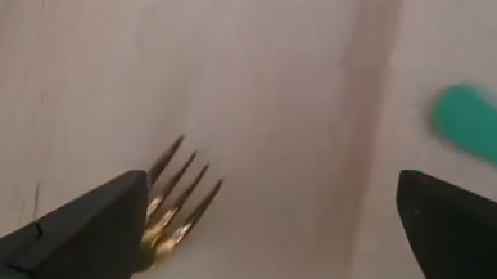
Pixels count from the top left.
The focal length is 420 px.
Move the jaws to point at the gold fork at (172, 207): how far each way in millimeters? Format: JSON Use signs: + is right and up. -> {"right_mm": -32, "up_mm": -20}
what's the forward distance to the gold fork at (172, 207) from the fingertips along the approach axis
(in millimeters) Format: JSON -> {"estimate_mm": 23}
